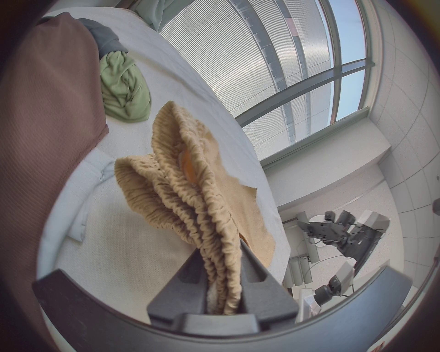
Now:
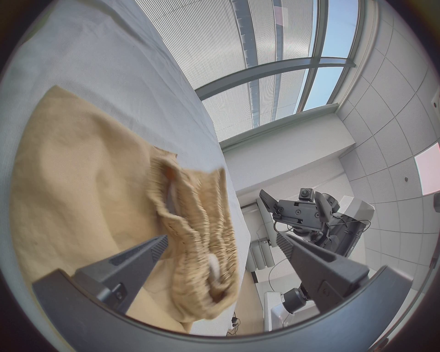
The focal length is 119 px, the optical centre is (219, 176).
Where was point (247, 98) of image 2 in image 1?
[281, 116]
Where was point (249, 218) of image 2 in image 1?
[291, 233]
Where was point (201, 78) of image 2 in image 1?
[239, 108]
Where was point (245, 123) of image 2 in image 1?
[282, 141]
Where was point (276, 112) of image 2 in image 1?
[310, 124]
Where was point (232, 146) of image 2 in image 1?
[272, 164]
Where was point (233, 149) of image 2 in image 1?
[273, 166]
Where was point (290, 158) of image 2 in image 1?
[329, 171]
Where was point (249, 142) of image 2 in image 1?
[288, 158]
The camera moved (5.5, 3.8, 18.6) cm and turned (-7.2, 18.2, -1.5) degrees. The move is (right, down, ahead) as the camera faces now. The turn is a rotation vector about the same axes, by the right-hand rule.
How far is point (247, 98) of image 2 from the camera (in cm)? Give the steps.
Match in image 1: (281, 116)
Lens distortion: too large to triangulate
Depth by eye ≈ 134.5 cm
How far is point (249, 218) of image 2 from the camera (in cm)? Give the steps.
Match in image 1: (291, 233)
Lens distortion: too large to triangulate
Depth by eye ≈ 247.1 cm
